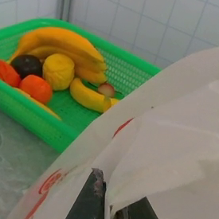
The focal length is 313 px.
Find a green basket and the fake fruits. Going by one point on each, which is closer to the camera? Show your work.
Green basket: pixel (11, 104), depth ≈ 51.3 cm
Fake fruits: pixel (59, 69), depth ≈ 61.2 cm
Comparison: 51.3 < 61.2
Answer: green basket
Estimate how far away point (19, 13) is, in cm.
77.4
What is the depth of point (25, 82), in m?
0.56
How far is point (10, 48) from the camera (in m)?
0.64
